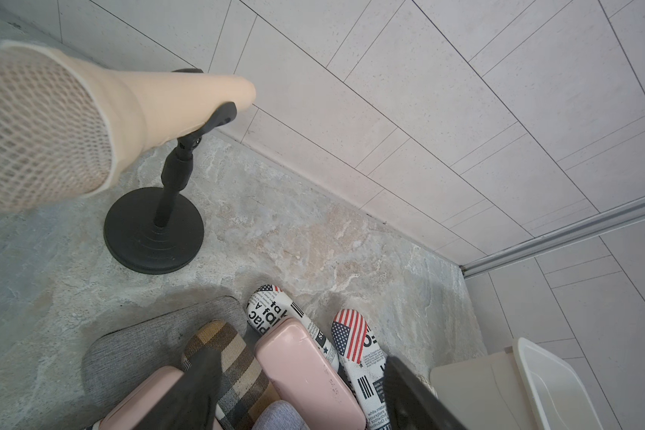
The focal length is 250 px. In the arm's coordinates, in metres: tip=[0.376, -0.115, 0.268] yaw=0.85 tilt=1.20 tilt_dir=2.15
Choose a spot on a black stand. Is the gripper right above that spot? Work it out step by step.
Black stand: at (154, 224)
Spot straight below the gripper: (167, 397)
Offset right in the image ≈ -0.069 m
Offset up in the image ≈ 0.165 m
Image right, in the arm's axes = (cos(yaw), sin(yaw)) = (cos(0.85), sin(0.85)) = (0.660, 0.751)
Image up, in the arm's axes = (-sin(yaw), cos(yaw)) = (-0.751, 0.660)
Move = offset right · image right + offset up · image up = -0.069 · (0.660, 0.751) + 0.165 · (-0.751, 0.660) = (-0.169, 0.057) m
Target = tip + move = (0.376, -0.115) + (-0.169, 0.057) = (0.207, -0.058) m
Length of the move = √((-0.169)² + 0.057²) = 0.178 m
Lined up (within 0.02 m)? 0.178 ≥ 0.02, so no
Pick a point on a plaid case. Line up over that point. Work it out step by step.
Plaid case: at (248, 393)
Spot straight below the gripper: (167, 397)
Offset right in the image ≈ 0.068 m
Offset up in the image ≈ 0.003 m
Image right, in the arm's axes = (cos(yaw), sin(yaw)) = (cos(0.85), sin(0.85)) = (0.660, 0.751)
Image up, in the arm's axes = (-sin(yaw), cos(yaw)) = (-0.751, 0.660)
Move = offset right · image right + offset up · image up = 0.068 · (0.660, 0.751) + 0.003 · (-0.751, 0.660) = (0.043, 0.053) m
Target = tip + move = (0.376, -0.115) + (0.043, 0.053) = (0.419, -0.062) m
Length of the move = √(0.043² + 0.053²) = 0.068 m
Lined up to begin with (within 0.02 m)? 0.068 ≥ 0.02, so no
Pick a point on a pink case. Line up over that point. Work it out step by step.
Pink case: at (301, 374)
Spot straight below the gripper: (167, 397)
Offset right in the image ≈ 0.133 m
Offset up in the image ≈ 0.023 m
Image right, in the arm's axes = (cos(yaw), sin(yaw)) = (cos(0.85), sin(0.85)) = (0.660, 0.751)
Image up, in the arm's axes = (-sin(yaw), cos(yaw)) = (-0.751, 0.660)
Move = offset right · image right + offset up · image up = 0.133 · (0.660, 0.751) + 0.023 · (-0.751, 0.660) = (0.071, 0.115) m
Target = tip + move = (0.376, -0.115) + (0.071, 0.115) = (0.447, 0.000) m
Length of the move = √(0.071² + 0.115²) = 0.135 m
Lined up to begin with (within 0.02 m)? 0.135 ≥ 0.02, so no
